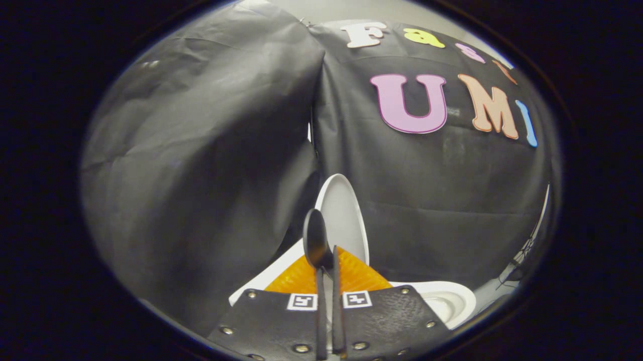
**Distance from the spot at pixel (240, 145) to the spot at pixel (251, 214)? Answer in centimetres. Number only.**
17.8

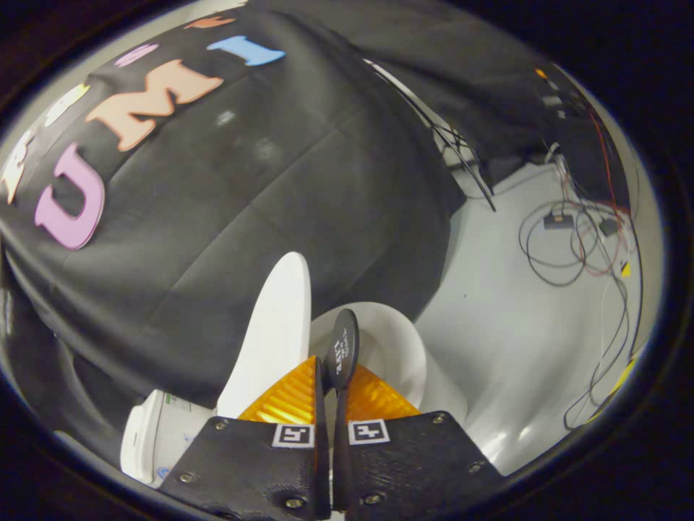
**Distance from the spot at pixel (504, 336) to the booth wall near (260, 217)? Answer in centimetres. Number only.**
72.0

